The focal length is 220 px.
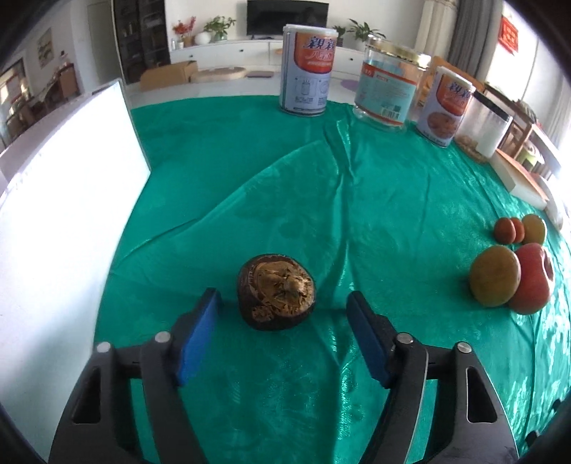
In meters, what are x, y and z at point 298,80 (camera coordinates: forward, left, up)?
(0.211, -0.018, 0.183)

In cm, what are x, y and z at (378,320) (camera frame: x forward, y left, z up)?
(8.5, -4.1, -3.6)

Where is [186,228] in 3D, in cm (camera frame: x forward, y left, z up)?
(14.6, 6.8, 0.5)

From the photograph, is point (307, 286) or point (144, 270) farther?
point (144, 270)

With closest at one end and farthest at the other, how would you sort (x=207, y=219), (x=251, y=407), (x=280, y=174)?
(x=251, y=407)
(x=207, y=219)
(x=280, y=174)

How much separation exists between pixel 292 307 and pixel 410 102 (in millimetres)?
283

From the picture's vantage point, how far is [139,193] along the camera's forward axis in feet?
0.535

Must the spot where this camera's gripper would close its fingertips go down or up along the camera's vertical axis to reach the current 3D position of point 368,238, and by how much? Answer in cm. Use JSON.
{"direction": "up", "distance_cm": 3.3}

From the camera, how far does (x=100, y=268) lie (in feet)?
0.374

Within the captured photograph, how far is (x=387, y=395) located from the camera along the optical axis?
0.090 meters

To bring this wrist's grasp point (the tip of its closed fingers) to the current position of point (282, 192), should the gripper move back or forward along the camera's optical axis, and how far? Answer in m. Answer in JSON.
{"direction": "forward", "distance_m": 0.039}

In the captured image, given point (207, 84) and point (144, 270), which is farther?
point (207, 84)

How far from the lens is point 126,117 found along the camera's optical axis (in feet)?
0.409

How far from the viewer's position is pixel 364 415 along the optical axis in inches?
3.33

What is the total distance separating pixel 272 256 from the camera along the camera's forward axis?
0.113 meters

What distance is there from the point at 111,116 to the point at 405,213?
0.247 metres

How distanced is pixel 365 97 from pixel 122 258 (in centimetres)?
31.8

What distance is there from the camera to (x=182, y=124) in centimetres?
23.1

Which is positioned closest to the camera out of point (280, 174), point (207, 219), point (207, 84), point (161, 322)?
point (161, 322)

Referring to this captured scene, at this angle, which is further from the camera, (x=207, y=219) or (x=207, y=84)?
(x=207, y=84)

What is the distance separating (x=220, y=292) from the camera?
121 mm

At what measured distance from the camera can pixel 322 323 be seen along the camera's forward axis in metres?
0.116

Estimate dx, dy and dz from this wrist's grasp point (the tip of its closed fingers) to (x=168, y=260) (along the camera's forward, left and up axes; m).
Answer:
(0.001, 0.076, 0.019)

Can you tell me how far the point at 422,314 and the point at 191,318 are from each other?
0.137 meters

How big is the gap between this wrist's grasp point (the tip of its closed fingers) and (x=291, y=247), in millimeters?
31

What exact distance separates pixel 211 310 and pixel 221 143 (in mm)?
170
